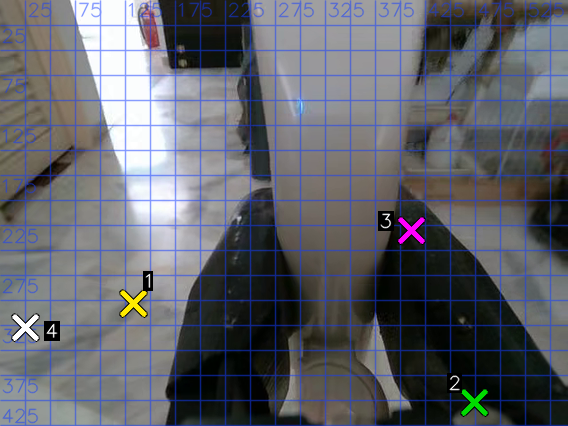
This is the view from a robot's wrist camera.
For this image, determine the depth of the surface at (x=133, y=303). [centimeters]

102.5

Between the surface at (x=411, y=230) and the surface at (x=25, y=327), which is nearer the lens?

surface at (x=411, y=230)

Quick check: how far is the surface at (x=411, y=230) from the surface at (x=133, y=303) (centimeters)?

109.6

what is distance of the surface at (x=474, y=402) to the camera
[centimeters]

8.3

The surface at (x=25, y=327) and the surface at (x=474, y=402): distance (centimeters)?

117.8

